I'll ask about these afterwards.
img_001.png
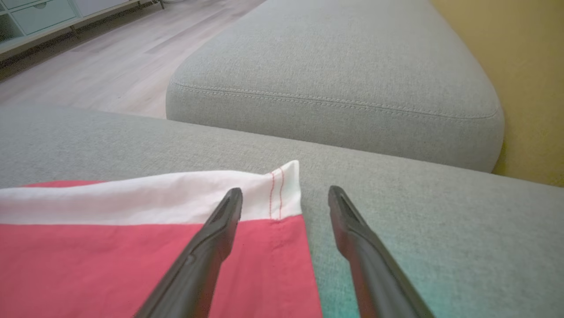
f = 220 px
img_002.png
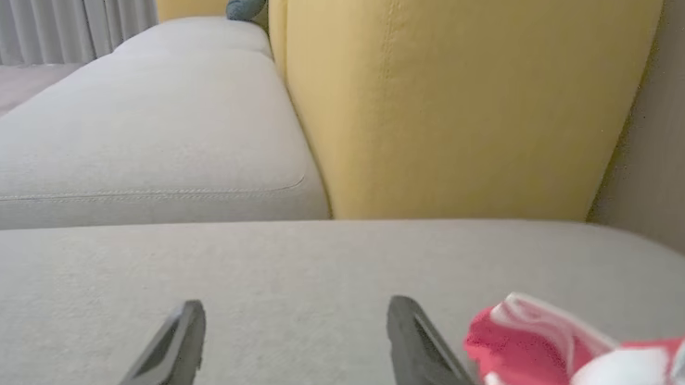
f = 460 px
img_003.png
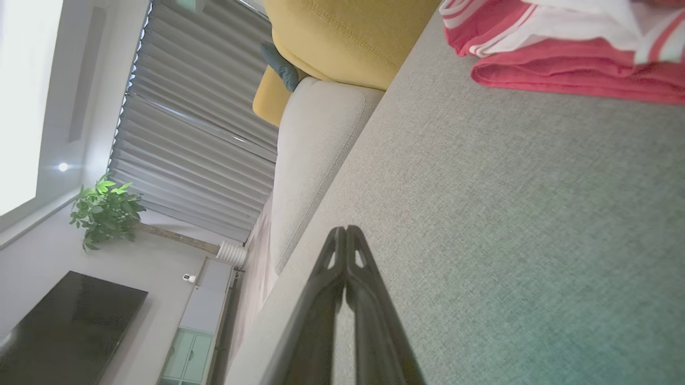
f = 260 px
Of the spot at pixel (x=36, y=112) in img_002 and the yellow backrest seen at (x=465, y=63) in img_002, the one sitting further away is the spot at pixel (x=36, y=112) in img_002.
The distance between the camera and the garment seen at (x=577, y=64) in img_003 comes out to 121 mm.
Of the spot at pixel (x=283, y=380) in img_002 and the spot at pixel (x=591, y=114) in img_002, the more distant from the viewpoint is the spot at pixel (x=591, y=114) in img_002.
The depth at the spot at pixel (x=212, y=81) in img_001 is 304 mm.
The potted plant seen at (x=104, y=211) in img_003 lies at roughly 3030 mm from the camera.
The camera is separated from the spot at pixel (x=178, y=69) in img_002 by 1070 mm.
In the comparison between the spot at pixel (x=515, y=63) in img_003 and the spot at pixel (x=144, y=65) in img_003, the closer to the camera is the spot at pixel (x=515, y=63) in img_003.
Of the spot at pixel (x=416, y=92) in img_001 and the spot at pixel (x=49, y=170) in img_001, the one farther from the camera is the spot at pixel (x=416, y=92) in img_001.
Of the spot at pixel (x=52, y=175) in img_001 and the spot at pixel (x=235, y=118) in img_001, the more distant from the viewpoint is the spot at pixel (x=235, y=118) in img_001.
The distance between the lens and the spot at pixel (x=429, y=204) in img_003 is 191 mm.
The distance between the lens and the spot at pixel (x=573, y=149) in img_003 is 123 mm.
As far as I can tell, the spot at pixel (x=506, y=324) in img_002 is 236 mm from the camera.
